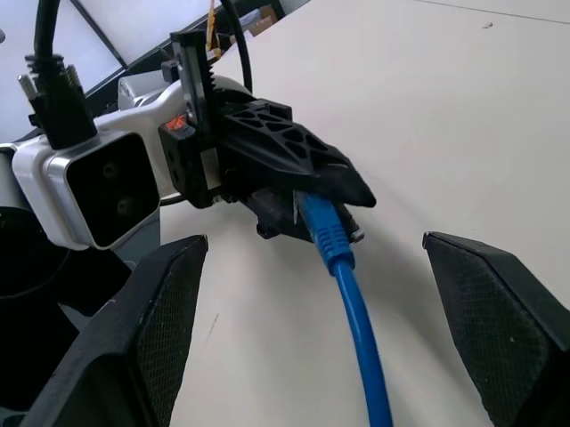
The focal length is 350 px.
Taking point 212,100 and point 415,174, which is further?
point 415,174

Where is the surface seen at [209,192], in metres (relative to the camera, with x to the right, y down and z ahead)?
(-0.032, -0.010, 0.162)

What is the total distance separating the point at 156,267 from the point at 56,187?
8.4 centimetres

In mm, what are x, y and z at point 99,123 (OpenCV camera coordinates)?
(-82, -41, 159)

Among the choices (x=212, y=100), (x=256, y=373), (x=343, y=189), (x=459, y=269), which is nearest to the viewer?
(x=459, y=269)

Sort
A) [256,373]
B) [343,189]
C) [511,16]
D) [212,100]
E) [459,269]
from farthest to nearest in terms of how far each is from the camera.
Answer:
[511,16] → [256,373] → [212,100] → [343,189] → [459,269]

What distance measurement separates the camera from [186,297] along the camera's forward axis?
8.2 cm

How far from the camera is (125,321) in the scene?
61mm

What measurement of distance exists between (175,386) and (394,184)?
197 millimetres

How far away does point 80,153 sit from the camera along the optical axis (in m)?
0.132

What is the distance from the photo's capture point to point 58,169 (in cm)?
12.8

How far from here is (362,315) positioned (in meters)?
0.098

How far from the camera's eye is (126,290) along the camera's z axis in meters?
0.068

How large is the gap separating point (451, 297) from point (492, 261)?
0.058ft

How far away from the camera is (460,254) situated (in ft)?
0.270

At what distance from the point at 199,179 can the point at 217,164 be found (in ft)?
0.036

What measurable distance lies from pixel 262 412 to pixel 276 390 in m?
0.012

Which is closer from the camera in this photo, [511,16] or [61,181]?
[61,181]

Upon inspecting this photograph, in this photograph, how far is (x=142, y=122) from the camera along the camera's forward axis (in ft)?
0.531

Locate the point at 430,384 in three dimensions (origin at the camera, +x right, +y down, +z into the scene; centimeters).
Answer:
(6.4, 7.4, 15.0)

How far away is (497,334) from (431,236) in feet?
0.119

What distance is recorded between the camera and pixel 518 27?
0.285 metres

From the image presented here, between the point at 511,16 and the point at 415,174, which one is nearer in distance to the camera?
the point at 415,174
